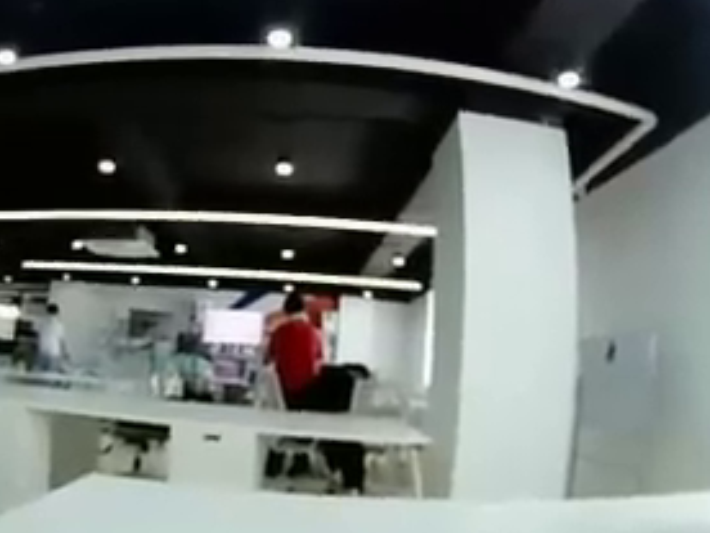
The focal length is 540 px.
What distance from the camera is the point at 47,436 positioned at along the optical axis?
247.0 centimetres

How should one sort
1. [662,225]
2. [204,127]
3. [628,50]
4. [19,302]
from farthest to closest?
[19,302], [204,127], [662,225], [628,50]

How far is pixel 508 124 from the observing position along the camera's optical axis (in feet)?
10.130

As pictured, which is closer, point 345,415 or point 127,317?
point 345,415

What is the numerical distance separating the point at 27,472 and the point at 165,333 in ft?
7.476

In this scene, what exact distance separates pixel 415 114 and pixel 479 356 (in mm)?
1567

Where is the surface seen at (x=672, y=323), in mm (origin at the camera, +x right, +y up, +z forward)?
(1843, -240, 2723)

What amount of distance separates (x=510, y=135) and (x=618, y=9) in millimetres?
1053

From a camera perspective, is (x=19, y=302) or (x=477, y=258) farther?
(x=19, y=302)

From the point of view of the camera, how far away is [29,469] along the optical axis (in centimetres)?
225.2

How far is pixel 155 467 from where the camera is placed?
3.515m

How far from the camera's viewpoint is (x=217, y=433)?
7.534ft

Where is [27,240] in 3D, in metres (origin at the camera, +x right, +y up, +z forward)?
(-2.991, 0.319, 4.382)

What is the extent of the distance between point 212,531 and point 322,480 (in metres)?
3.187

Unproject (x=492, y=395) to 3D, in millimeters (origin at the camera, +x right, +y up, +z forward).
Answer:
(744, -645, 2756)

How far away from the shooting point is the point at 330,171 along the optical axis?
13.763ft

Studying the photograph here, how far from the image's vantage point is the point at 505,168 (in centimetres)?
301.4

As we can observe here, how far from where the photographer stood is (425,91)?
3.147 m

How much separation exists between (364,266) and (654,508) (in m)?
4.035

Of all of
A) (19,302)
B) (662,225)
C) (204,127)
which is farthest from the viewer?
(19,302)

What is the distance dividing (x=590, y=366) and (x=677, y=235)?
111.9 centimetres

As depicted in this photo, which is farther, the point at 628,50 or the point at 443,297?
the point at 443,297

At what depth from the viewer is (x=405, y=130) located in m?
3.591
